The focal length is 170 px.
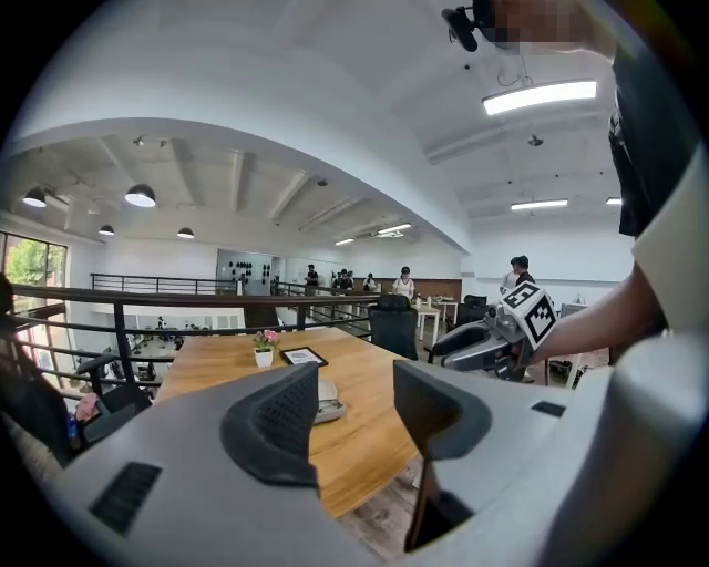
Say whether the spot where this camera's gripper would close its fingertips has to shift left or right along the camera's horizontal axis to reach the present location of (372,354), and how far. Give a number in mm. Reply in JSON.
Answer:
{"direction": "right", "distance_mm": 86}

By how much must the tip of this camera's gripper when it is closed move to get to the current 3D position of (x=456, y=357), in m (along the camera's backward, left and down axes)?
(-0.098, -0.140, 0.056)

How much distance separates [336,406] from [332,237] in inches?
229.77

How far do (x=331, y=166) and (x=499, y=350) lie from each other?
163.2 centimetres

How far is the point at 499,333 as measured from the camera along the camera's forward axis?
0.203 meters

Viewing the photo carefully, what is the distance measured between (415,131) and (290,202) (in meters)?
3.929

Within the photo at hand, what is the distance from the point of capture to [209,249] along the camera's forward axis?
4924 millimetres

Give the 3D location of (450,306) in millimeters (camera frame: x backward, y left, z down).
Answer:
(-4542, -2835, 726)

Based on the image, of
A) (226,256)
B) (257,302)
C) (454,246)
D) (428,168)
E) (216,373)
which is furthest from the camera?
(226,256)

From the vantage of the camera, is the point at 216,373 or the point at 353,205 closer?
the point at 216,373

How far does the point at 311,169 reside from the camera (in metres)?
1.350

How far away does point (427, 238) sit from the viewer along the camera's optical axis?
5267mm

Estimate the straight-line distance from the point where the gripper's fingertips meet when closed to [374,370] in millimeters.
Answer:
643

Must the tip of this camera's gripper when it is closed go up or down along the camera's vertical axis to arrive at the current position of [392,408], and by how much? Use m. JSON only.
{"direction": "down", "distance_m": 0.323}

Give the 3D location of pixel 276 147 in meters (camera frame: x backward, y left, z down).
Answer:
(-1.029, 0.610, -1.049)

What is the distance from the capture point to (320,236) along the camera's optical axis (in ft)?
18.973

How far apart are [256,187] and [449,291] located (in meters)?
6.360

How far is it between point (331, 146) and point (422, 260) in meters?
4.767

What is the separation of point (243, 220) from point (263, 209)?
0.895m

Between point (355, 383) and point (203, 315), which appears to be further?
point (203, 315)

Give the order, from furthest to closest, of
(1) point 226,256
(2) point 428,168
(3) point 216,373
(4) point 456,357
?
(1) point 226,256, (2) point 428,168, (3) point 216,373, (4) point 456,357

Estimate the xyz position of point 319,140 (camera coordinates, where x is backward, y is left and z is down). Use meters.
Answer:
(-1.208, 0.311, -1.262)

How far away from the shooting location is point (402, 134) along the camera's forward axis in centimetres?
201.7

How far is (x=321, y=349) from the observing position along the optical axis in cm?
84.3

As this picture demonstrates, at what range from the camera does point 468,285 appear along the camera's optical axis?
164.94 inches

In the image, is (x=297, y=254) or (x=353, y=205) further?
(x=297, y=254)

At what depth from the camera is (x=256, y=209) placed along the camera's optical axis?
5.237 meters
